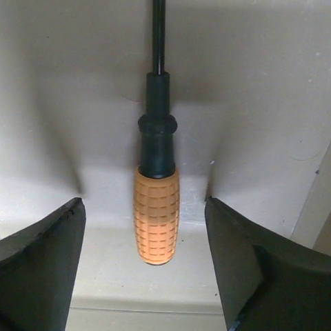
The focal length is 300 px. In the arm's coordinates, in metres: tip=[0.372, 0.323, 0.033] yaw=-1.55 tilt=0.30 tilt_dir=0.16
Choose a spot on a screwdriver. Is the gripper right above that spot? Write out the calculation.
Screwdriver: pixel (156, 207)
Going straight down, the gripper lands at: (147, 202)
Offset right in the picture ≈ 0.005 m
Offset up in the picture ≈ 0.009 m
Picture right, in the arm's axes = (cos(yaw), sin(yaw)) = (cos(-1.55), sin(-1.55)) = (0.021, -1.000)
Picture up, in the arm's axes = (-sin(yaw), cos(yaw)) = (1.000, 0.021)
Move = offset right × picture right + offset up × picture up = 0.005 × (0.021, -1.000) + 0.009 × (1.000, 0.021) = (0.009, -0.005) m
Goal = tip + move = (0.372, 0.323) + (0.009, -0.005) = (0.381, 0.318) m
Distance to move = √(0.009² + (-0.005)²) = 0.010 m
Lined up (within 0.02 m)? 0.010 < 0.02, so yes
